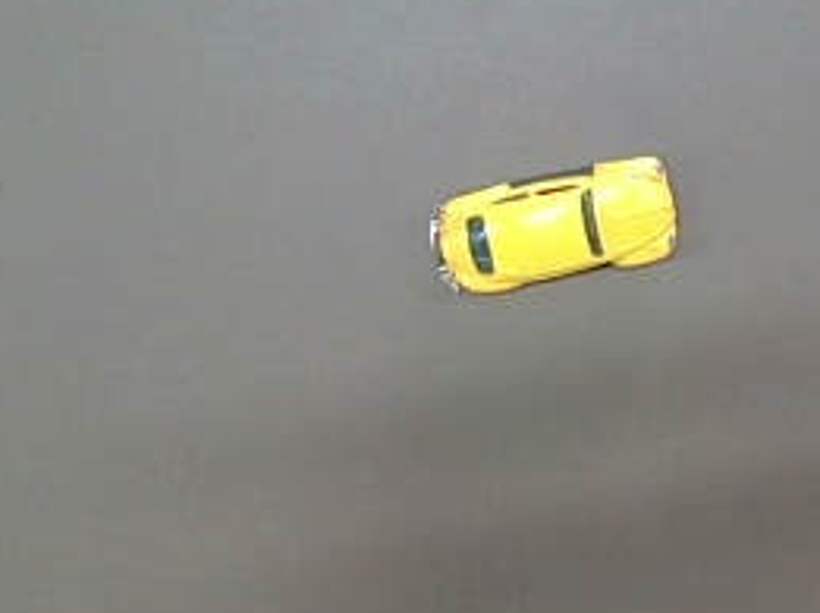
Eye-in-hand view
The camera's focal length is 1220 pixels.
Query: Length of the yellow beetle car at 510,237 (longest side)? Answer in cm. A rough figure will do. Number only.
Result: 11
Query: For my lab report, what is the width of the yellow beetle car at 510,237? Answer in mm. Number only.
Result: 45
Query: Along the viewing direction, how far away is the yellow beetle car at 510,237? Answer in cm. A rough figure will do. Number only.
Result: 53
